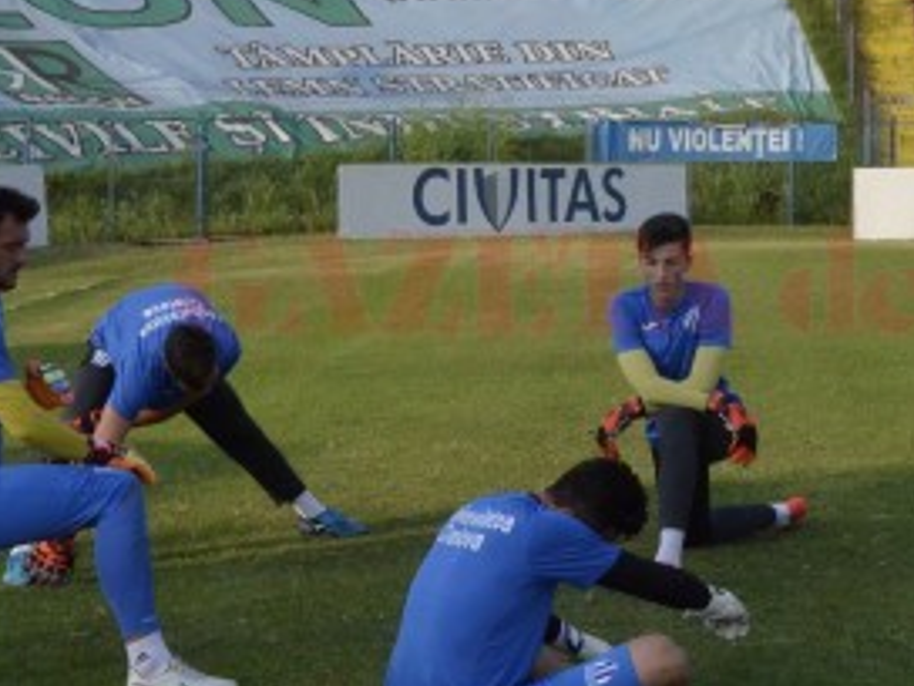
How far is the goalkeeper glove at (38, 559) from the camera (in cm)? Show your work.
Edge pixels: (3, 566), (74, 561)
Actual size ≈ 28.5 cm
Size in pixels = √((74 - 3)² + (566 - 561)²) = 71 px
Focal length ≈ 1960 px
Distance from the camera = focal length · actual size / size in pixels = 1960 · 28.5 / 71 = 786.8 cm
